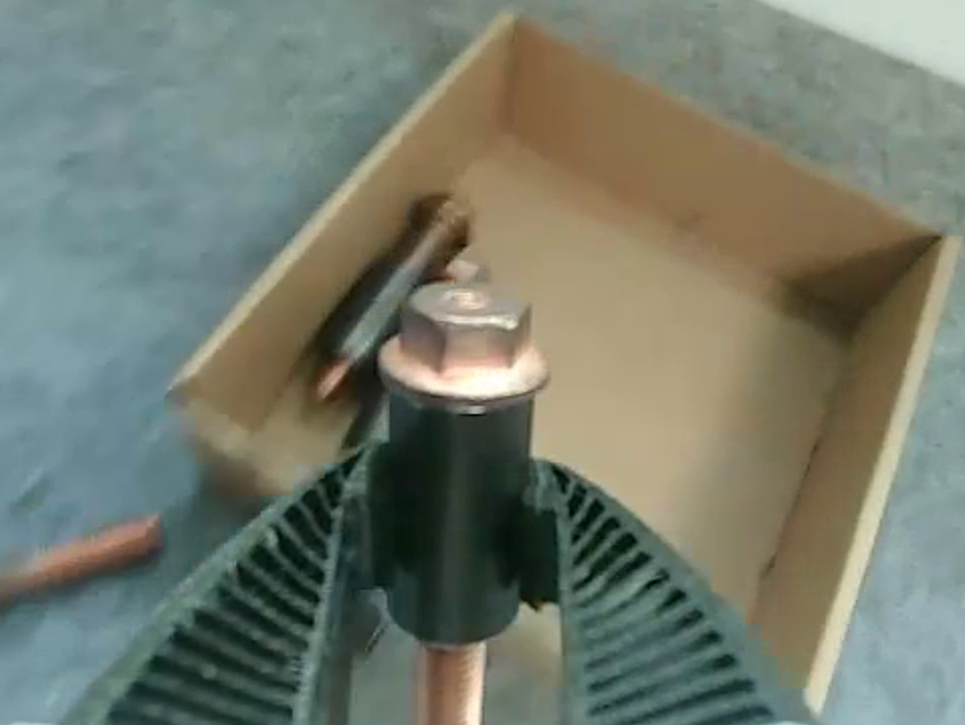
Is the black cylindrical metal sleeve @ 453,471's width bigger than 2 inches? no
How far is the black cylindrical metal sleeve @ 453,471 from me, looking through this camera? 4.4 inches
So how far away from us is the copper bolt @ 449,689 in this picture? 5.0 inches
